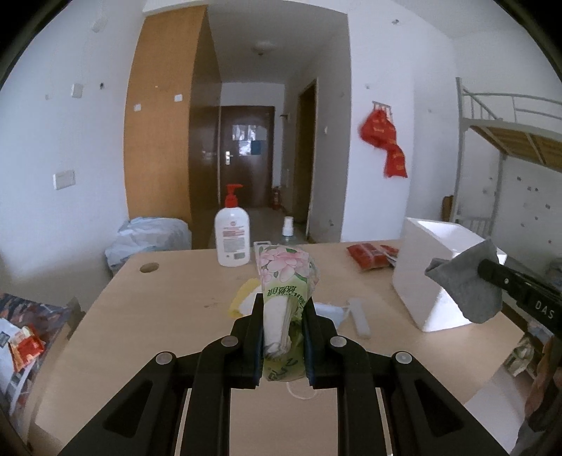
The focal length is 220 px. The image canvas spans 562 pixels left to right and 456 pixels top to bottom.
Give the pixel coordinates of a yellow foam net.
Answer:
(242, 295)

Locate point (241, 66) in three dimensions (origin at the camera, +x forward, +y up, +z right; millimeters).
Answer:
(2488, 2782, -635)

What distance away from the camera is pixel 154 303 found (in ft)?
1.207

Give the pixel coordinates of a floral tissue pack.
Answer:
[285,277]

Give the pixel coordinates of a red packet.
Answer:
(369,256)

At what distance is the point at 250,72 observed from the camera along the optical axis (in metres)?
2.767

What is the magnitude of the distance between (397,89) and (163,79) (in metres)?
2.012

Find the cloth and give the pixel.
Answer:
(467, 284)

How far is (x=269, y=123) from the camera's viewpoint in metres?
3.643

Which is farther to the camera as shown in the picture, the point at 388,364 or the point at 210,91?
the point at 210,91

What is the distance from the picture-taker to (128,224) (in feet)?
4.655

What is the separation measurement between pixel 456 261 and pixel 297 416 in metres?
0.240

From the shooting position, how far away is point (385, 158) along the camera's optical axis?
1644mm

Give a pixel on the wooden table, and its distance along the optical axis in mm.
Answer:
(169, 309), 357 mm

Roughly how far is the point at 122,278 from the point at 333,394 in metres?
0.525

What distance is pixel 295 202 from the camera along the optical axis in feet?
10.333

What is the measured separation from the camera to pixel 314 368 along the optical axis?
0.065 m

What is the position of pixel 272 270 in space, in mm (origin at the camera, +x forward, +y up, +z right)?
(108, -13, -5)

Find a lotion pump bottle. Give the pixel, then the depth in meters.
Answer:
(232, 239), 0.493 meters

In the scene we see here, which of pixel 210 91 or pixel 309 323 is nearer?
pixel 309 323

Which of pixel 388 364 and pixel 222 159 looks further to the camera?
pixel 222 159

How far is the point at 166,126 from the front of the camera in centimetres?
130.4

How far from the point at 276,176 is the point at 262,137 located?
2.709 feet
